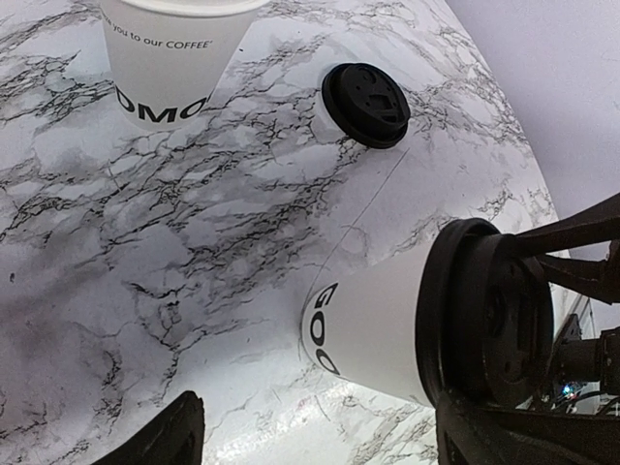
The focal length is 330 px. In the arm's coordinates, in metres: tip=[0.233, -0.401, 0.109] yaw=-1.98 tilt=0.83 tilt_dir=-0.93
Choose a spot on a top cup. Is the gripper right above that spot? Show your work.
Top cup: pixel (170, 47)
Going straight down, the gripper lands at: (238, 370)
Offset right in the image ≈ -0.061 m
Offset up in the image ≈ 0.135 m
Image right, in the arm's axes = (cos(yaw), sin(yaw)) = (cos(-1.98), sin(-1.98)) = (-0.398, -0.917)
Image up, in the arm's axes = (-sin(yaw), cos(yaw)) = (0.917, -0.398)
Move = offset right · image right + offset up · image up = -0.061 · (-0.398, -0.917) + 0.135 · (0.917, -0.398) = (0.148, 0.002) m
Goal = tip + move = (0.233, -0.401) + (0.148, 0.002) = (0.381, -0.399) m
Distance to move = √(0.148² + 0.002²) = 0.148 m
Lined up (within 0.02 m)? 0.148 ≥ 0.02, so no
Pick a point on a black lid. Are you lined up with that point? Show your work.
Black lid: pixel (364, 101)
Going straight down, the gripper lands at: (238, 370)
Offset right in the image ≈ 0.089 m
Offset up in the image ≈ 0.203 m
Image right, in the arm's axes = (cos(yaw), sin(yaw)) = (cos(-1.98), sin(-1.98)) = (-0.398, -0.917)
Image up, in the arm's axes = (-sin(yaw), cos(yaw)) = (0.917, -0.398)
Move = offset right · image right + offset up · image up = 0.089 · (-0.398, -0.917) + 0.203 · (0.917, -0.398) = (0.151, -0.162) m
Goal = tip + move = (0.233, -0.401) + (0.151, -0.162) = (0.384, -0.563) m
Distance to move = √(0.151² + (-0.162)²) = 0.221 m
Lined up (within 0.02 m)? 0.221 ≥ 0.02, so no
